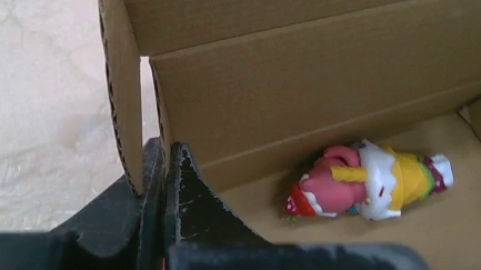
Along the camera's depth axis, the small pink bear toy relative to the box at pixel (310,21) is farther.
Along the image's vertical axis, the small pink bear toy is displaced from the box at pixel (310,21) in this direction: down.
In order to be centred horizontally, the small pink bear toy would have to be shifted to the left.
